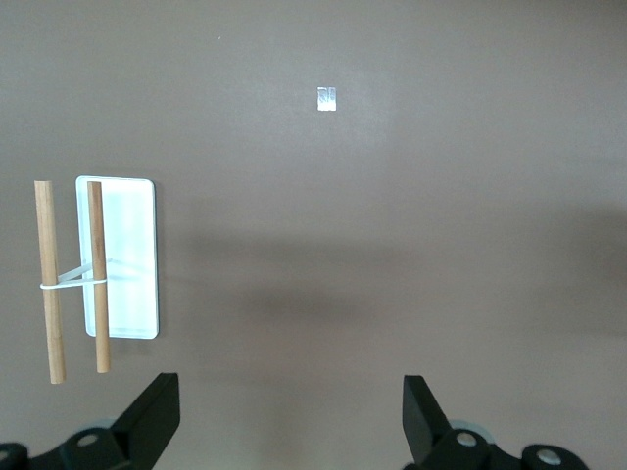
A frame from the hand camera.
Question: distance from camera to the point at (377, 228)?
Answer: approximately 552 mm

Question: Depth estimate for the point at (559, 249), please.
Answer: approximately 562 mm

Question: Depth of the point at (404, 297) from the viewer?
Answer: approximately 573 mm

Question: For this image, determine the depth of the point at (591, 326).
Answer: approximately 586 mm

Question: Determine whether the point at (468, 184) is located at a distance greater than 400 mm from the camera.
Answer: yes

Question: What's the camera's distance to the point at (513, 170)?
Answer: approximately 538 mm

